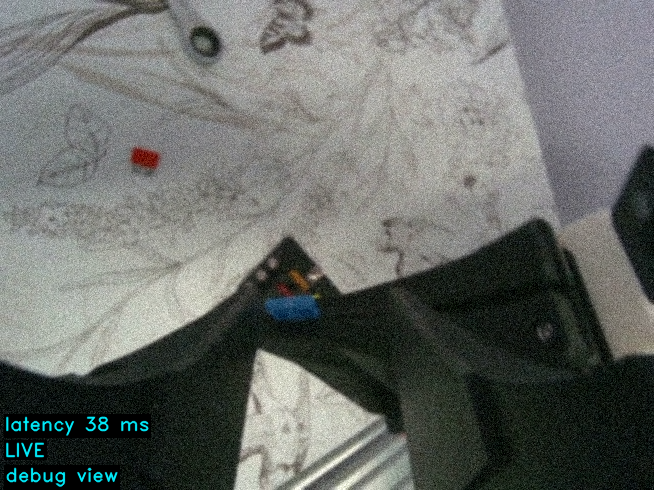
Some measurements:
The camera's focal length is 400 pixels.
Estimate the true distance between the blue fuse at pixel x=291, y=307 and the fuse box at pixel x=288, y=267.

The blue fuse at pixel x=291, y=307 and the fuse box at pixel x=288, y=267 are 7.6 inches apart.

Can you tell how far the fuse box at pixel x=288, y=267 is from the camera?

From the viewpoint of this photo, the fuse box at pixel x=288, y=267 is 13.7 inches away.

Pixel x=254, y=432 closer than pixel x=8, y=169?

No

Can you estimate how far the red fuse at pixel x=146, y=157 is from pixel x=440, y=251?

The segment joining pixel x=440, y=251 and the red fuse at pixel x=146, y=157 has a length of 12.7 inches.

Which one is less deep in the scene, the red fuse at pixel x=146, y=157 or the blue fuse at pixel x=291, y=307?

Between the red fuse at pixel x=146, y=157 and the blue fuse at pixel x=291, y=307, the one closer to the camera is the blue fuse.

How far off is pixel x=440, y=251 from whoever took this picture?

The distance between the lens and pixel x=440, y=251 is 18.4 inches.

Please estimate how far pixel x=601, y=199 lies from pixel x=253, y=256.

A string stretched from pixel x=601, y=199 to pixel x=253, y=256 would measure 20.2 inches.

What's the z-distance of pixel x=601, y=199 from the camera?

From the viewpoint of this photo, pixel x=601, y=199 is 22.4 inches away.

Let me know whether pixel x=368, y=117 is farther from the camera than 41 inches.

No

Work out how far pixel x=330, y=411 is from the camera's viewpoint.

From where the picture was taken, pixel x=330, y=411 is about 14.9 inches away.

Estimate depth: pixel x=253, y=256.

Pixel x=253, y=256 has a depth from the camera of 13.9 inches.

